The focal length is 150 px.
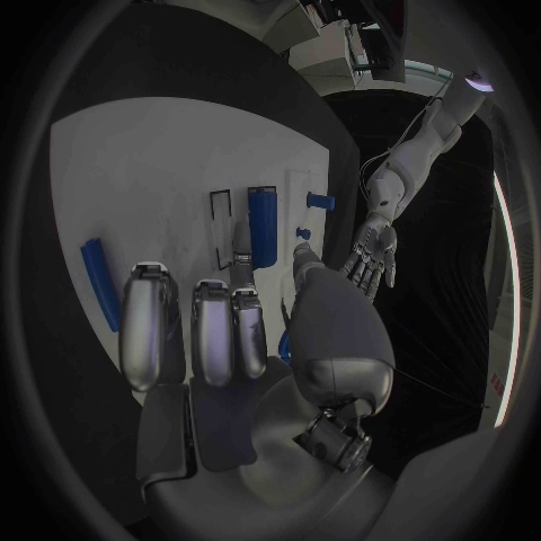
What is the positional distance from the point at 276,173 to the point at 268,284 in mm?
123

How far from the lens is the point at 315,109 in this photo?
0.21 m

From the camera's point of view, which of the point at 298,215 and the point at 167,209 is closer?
the point at 167,209

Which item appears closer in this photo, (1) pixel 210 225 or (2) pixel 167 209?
(2) pixel 167 209

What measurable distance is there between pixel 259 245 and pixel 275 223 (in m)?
0.02

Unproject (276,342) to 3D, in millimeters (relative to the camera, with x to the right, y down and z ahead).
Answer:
(19, 113, 284)

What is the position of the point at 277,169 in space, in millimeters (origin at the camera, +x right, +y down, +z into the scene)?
(14, -104, 179)

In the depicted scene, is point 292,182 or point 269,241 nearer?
point 269,241

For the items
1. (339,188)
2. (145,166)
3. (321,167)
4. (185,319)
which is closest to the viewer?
(145,166)

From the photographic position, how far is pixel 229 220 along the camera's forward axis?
0.14m

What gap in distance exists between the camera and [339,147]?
32.0cm

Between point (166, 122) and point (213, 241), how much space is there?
95mm

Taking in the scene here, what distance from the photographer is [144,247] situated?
0.09 meters

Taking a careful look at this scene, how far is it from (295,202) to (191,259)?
0.16m

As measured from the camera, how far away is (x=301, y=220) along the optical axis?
23.6cm

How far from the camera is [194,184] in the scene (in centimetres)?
11.2

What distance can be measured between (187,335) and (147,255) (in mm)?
74

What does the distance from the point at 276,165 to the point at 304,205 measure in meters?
0.08

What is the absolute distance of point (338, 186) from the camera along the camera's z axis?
1.157 feet

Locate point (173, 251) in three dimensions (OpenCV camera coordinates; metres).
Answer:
(-0.079, -0.012, 0.112)

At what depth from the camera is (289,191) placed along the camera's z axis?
7.78 inches

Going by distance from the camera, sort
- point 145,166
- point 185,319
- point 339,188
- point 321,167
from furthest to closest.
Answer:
1. point 339,188
2. point 321,167
3. point 185,319
4. point 145,166

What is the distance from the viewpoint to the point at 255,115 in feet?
0.45
